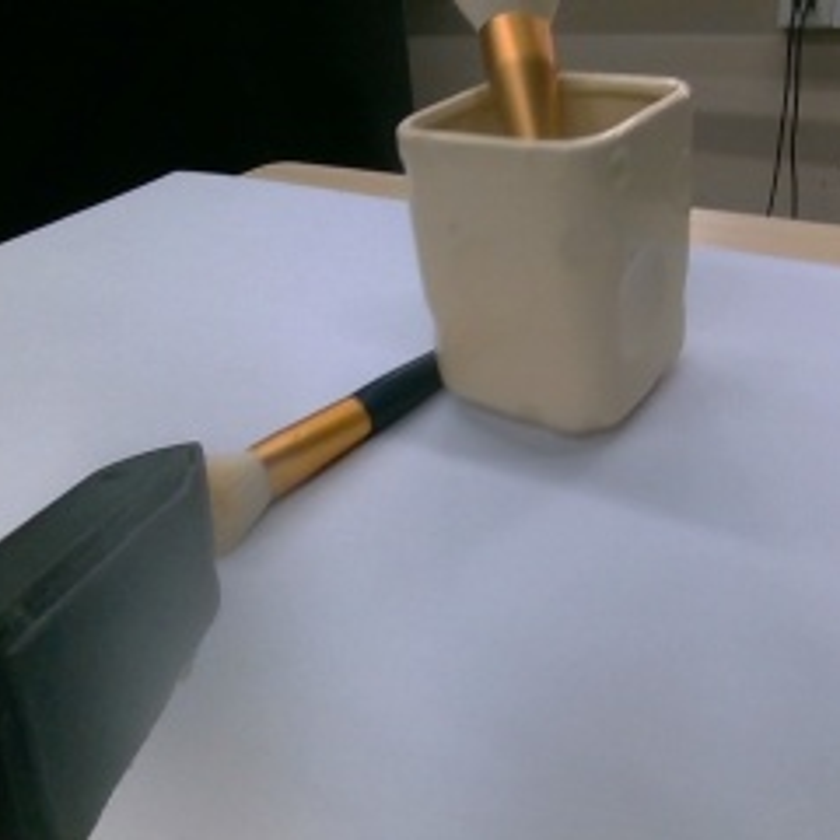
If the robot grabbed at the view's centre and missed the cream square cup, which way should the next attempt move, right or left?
right
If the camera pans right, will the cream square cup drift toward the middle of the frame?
yes
